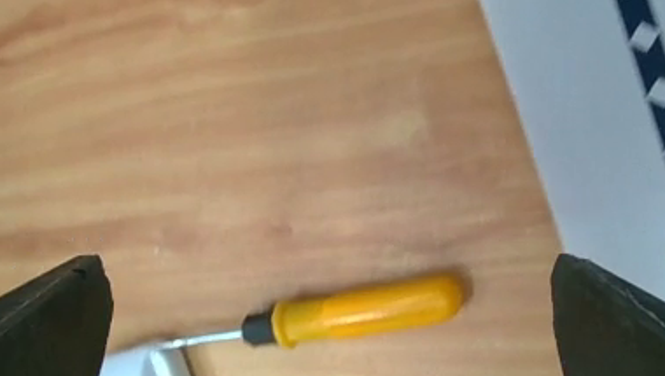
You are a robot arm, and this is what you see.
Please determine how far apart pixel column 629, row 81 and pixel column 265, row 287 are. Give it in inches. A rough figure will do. approx 6 in
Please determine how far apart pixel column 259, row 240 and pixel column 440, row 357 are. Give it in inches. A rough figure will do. approx 3 in
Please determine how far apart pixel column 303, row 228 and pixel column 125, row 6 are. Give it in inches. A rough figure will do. approx 5 in
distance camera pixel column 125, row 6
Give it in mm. About 318 mm from the camera.
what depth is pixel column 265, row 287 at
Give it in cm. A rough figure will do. Somewhere near 31 cm.
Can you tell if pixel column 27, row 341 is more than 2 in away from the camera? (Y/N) Y
